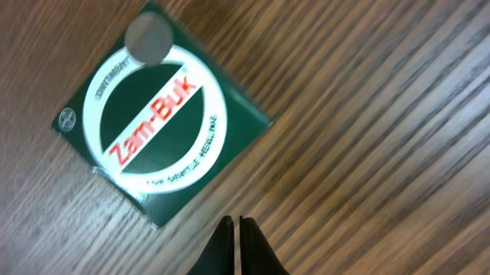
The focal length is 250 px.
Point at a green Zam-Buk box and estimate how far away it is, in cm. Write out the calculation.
Pixel: (158, 121)
Edge pixels: (101, 62), (214, 176)
Size in pixels = sqrt((214 - 101)**2 + (176 - 62)**2) = 161 px
Real size ~ 6.0 cm
Depth = focal length * real size / size in pixels = 250 * 6.0 / 161 = 9.3 cm
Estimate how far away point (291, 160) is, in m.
0.114
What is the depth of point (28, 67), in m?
0.123
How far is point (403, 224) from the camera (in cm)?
11.2
